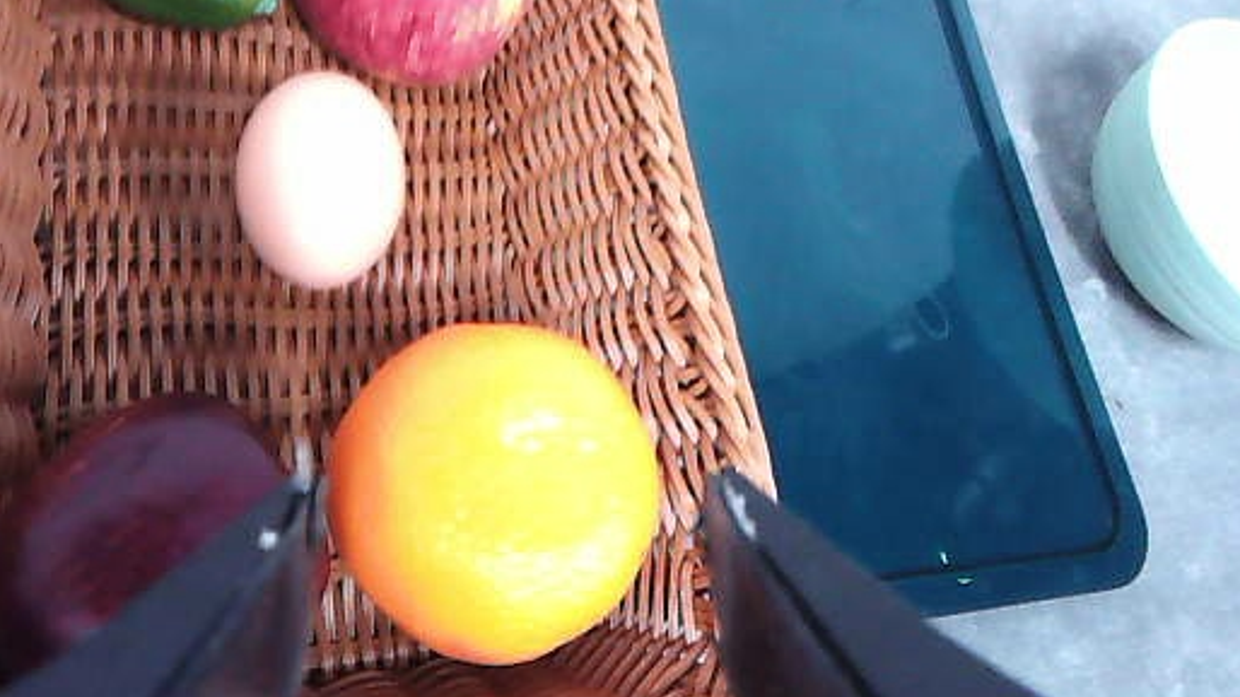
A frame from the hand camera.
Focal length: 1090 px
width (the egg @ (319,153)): 1.6 in
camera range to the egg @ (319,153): 10.7 in
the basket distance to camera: 11.0 in
